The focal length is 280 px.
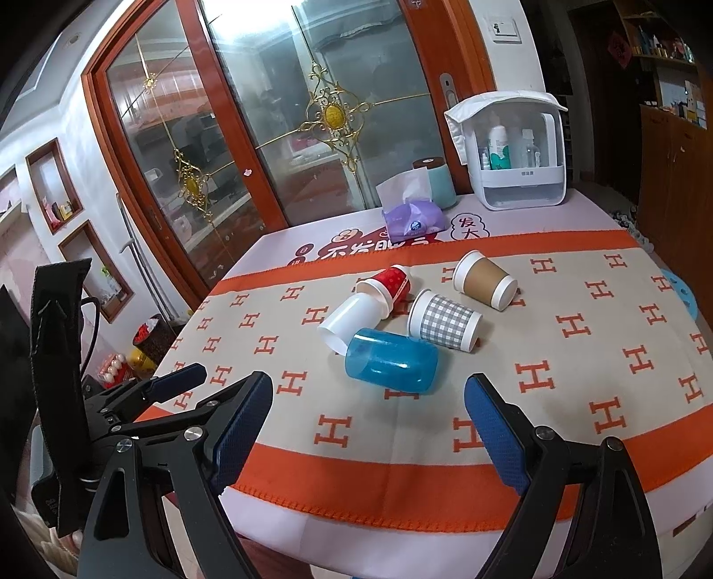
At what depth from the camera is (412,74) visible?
0.581 metres

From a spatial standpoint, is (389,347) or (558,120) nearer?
(389,347)

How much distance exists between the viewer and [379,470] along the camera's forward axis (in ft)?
0.901

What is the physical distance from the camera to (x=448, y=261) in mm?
530

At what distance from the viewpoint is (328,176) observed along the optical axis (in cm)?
86.1

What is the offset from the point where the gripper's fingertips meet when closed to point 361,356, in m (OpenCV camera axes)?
(-0.009, 0.027, 0.210)

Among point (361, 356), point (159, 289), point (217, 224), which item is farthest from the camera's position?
point (159, 289)

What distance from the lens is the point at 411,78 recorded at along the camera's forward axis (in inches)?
23.27

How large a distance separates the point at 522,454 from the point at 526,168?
26.81 inches

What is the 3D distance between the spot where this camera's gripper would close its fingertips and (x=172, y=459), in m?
0.095

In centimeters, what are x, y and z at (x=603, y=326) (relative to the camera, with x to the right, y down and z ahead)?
(35.8, 3.1, 30.2)

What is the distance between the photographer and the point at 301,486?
27.9cm

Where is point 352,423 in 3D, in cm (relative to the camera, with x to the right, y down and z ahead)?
(-2.0, 15.3, 33.3)

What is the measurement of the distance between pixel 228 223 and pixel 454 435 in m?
1.441

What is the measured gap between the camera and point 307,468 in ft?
0.974

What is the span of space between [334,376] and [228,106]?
3.073 feet

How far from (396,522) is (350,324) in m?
0.275

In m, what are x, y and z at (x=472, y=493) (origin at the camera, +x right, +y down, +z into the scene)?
(0.109, 0.197, 0.222)

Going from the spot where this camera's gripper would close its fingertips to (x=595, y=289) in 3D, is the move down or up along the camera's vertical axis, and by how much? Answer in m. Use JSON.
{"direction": "up", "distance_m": 0.065}

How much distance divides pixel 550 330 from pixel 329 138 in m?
0.817

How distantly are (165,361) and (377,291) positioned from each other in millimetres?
595

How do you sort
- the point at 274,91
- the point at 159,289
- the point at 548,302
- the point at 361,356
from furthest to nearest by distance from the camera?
the point at 159,289
the point at 274,91
the point at 548,302
the point at 361,356

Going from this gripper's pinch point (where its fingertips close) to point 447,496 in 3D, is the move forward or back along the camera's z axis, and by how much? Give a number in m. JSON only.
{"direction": "forward", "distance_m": 0.100}

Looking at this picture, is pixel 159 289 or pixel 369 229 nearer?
pixel 369 229

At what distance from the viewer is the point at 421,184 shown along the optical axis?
595 mm

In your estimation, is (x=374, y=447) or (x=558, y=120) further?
(x=558, y=120)

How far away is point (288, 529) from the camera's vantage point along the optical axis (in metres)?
0.235
